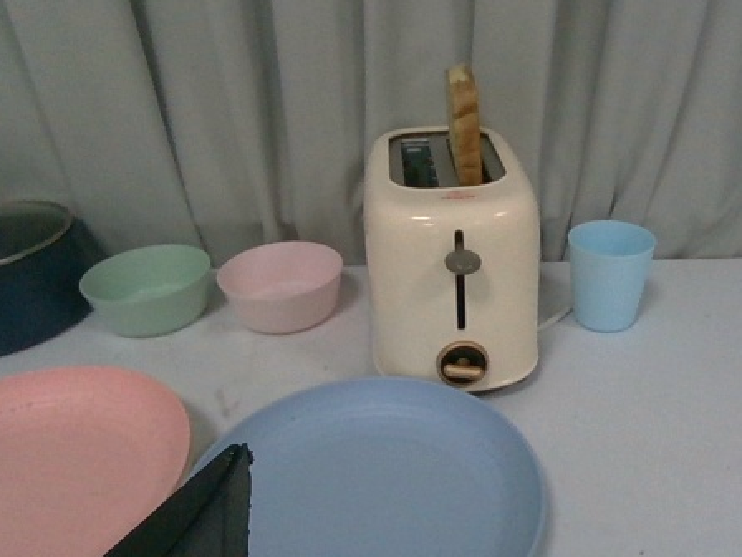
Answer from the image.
The arm's lateral step to align the jaws with the blue plate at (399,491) is 3.6 centimetres to the left.
In the gripper's frame, the blue plate's up/down displacement from the approach line is 26.8 centimetres down.
Measured from the camera, the blue plate is 44.9 centimetres away.
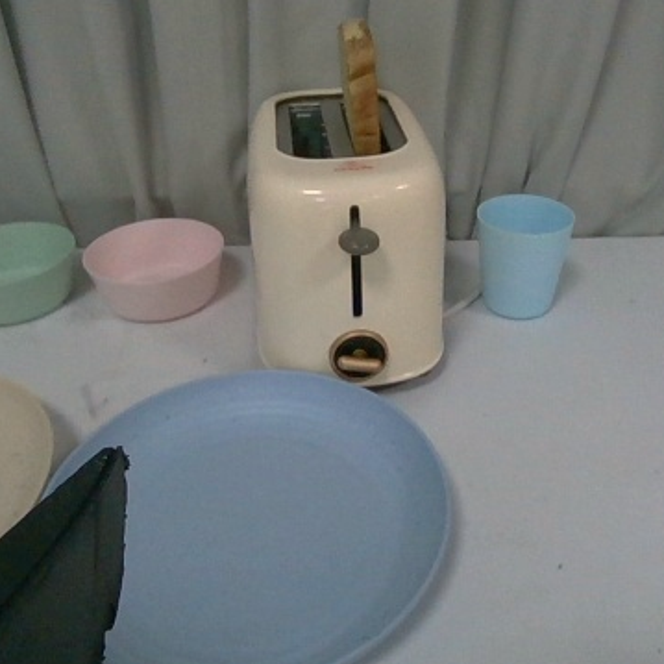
The arm's lateral step to align the jaws with the blue plate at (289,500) is 3.8 centimetres to the left.
In the gripper's frame, the blue plate's up/down displacement from the approach line is 26.5 centimetres down.
Measured from the camera, the blue plate is 44.5 centimetres away.
